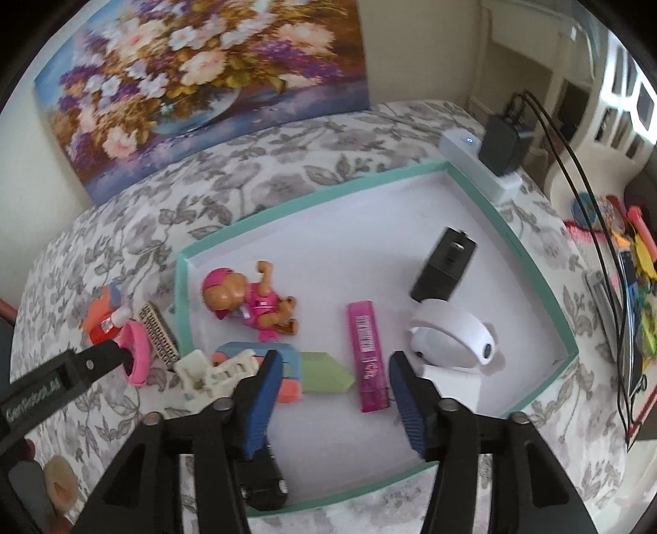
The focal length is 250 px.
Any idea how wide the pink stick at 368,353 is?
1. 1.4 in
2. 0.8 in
2.
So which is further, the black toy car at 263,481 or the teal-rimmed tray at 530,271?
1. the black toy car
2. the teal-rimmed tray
2.
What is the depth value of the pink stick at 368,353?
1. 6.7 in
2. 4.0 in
1.
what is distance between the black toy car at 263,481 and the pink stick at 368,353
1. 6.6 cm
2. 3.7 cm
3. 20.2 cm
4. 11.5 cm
4.
